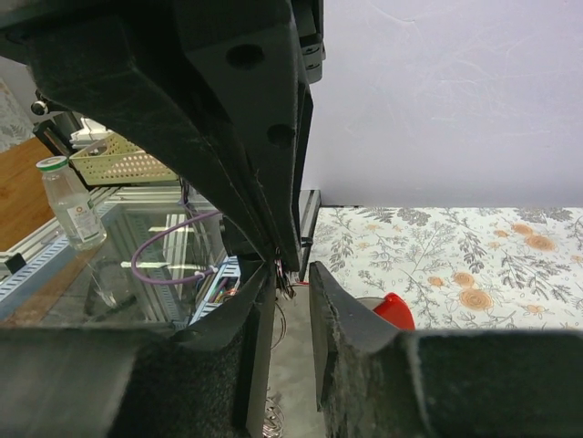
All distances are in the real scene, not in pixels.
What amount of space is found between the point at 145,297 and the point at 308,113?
0.477 m

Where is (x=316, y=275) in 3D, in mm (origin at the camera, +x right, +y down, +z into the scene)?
(8, 18, 123)

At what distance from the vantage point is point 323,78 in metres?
0.655

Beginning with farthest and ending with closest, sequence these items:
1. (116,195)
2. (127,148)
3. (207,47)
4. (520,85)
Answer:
(127,148), (116,195), (520,85), (207,47)

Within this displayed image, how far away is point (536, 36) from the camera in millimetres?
562

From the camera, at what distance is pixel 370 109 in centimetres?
66.8

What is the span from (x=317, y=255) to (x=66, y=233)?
458mm

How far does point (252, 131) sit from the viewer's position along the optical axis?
0.097 m

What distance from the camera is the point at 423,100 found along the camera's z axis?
64.3cm

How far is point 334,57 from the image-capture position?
633 mm

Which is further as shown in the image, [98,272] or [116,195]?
[116,195]

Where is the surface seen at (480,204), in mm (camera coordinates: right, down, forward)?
(379, -37, 723)

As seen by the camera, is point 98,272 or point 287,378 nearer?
point 287,378

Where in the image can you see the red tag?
(393, 310)

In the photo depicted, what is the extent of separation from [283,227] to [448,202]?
0.682m

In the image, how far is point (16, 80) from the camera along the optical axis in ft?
6.373

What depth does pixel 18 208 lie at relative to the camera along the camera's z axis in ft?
5.053

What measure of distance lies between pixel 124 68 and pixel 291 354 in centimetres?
40.2
